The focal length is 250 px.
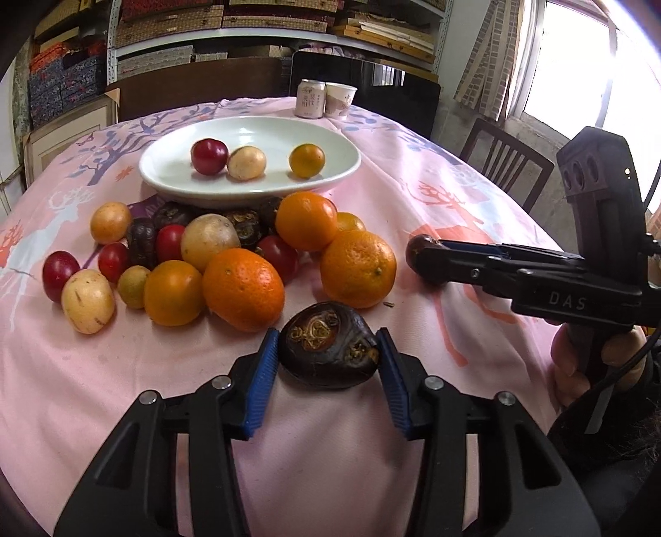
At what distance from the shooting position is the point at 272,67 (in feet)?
3.067

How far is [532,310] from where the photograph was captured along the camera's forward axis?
0.083m

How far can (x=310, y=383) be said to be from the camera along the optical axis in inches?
4.18

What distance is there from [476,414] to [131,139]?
57.8cm

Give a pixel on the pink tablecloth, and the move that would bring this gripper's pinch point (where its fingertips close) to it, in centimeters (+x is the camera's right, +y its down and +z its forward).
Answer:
[413, 174], offset (12.6, -17.7, 20.4)

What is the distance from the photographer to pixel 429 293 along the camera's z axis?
0.167m

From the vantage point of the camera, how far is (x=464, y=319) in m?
0.159

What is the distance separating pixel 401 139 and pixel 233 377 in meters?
0.483

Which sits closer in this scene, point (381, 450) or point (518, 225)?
point (381, 450)

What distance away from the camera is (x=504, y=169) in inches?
28.37

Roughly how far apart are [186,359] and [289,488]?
0.085 meters

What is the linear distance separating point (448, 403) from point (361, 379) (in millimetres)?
46

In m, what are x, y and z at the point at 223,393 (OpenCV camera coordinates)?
(-0.032, 0.038, 0.069)

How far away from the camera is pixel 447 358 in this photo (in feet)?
0.441

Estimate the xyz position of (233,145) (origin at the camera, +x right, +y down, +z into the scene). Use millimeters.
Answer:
(-132, -180, 310)

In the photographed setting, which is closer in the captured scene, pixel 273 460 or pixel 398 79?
pixel 273 460

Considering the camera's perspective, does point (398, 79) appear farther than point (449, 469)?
Yes

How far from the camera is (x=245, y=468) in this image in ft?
0.269
